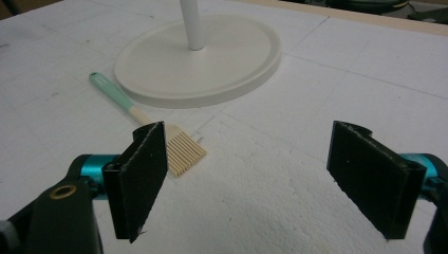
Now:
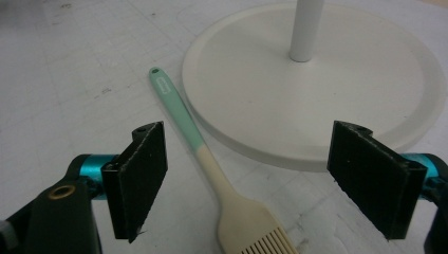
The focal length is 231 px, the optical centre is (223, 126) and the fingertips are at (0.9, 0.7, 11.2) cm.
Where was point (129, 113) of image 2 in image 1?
[76, 103]
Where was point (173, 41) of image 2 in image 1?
[106, 55]
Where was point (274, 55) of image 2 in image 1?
[179, 49]
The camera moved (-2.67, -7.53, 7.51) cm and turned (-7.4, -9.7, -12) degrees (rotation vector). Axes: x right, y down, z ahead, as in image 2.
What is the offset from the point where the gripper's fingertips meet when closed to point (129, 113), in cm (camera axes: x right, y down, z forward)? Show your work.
Match in image 1: (76, 103)
Lens distortion: small
With the camera's turn undone = (76, 103) rotated by (7.4, 9.7, 12) degrees = (133, 51)
Shift in y = 51 - 113 = -62 px
Pixels from centre = 51 - 126 = -75 px
Depth = (focal length × move down - pixels from centre × move ahead) / shift = (231 × (-7.53) - (-75) × 7.51) / (-62) = (-1739.43 - (-563.25)) / (-62) = -1176.18 / (-62) = 19.0 cm
Right of the camera = (x - centre x) × depth / focal length = (129 - 223) × 19.0 / 231 = -7.7 cm
Down from the camera = (y - centre y) × depth / focal length = (113 - 126) × 19.0 / 231 = -1.1 cm
From the fingertips = (right, down, depth) - fingertips = (-7.7, -1.1, 19.0) - (0.9, 0.7, 11.2) = (-8.6, -1.8, 7.8) cm
Between the fingers? no
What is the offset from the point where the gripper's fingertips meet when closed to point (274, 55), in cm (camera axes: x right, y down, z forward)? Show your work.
Match in image 1: (179, 49)
Lens distortion: small
With the camera's turn undone = (179, 49) rotated by (7.4, 9.7, 12) degrees = (238, 12)
Shift in y = 12 - 55 = -43 px
Pixels from centre = 12 - 126 = -114 px
Depth = (focal length × move down - pixels from centre × move ahead) / shift = (231 × (-7.53) - (-114) × 7.51) / (-43) = (-1739.43 - (-856.14)) / (-43) = -883.29 / (-43) = 20.5 cm
Right of the camera = (x - centre x) × depth / focal length = (274 - 223) × 20.5 / 231 = 4.5 cm
Down from the camera = (y - centre y) × depth / focal length = (55 - 126) × 20.5 / 231 = -6.3 cm
From the fingertips = (right, down, depth) - fingertips = (4.5, -6.3, 20.5) - (0.9, 0.7, 11.2) = (3.6, -7.0, 9.3) cm
Between the fingers? no
